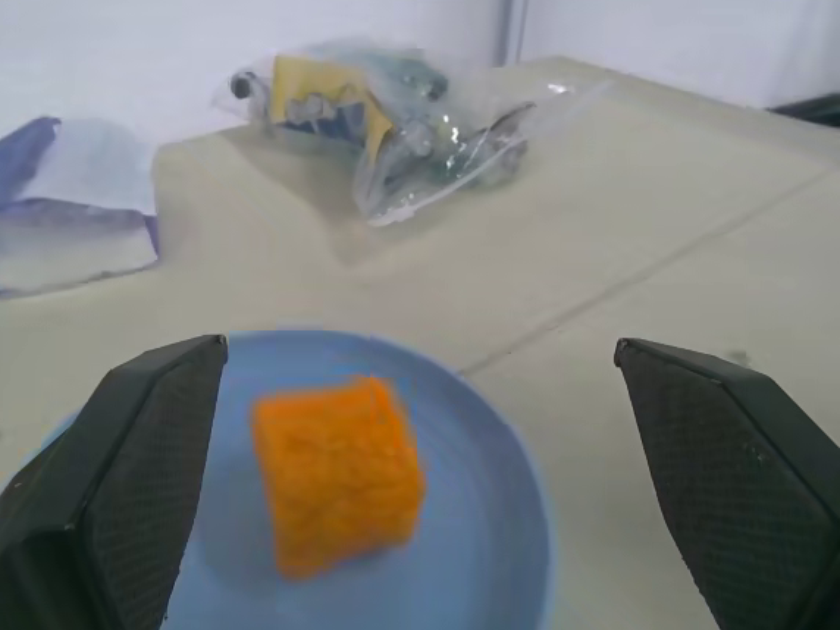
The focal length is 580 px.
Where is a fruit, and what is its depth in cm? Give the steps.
Pixel: (338, 469)
Opposite edges: (325, 388), (356, 554)
Apparent span = √((356 − 325)² + (554 − 388)²) = 169 px
True span ≈ 6.0 cm
Distance from the camera = focal length × true span ÷ apparent span = 580 × 6.0 ÷ 169 = 20.6 cm
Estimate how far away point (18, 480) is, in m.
0.062
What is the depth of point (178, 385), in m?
0.080
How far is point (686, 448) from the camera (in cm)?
8.1
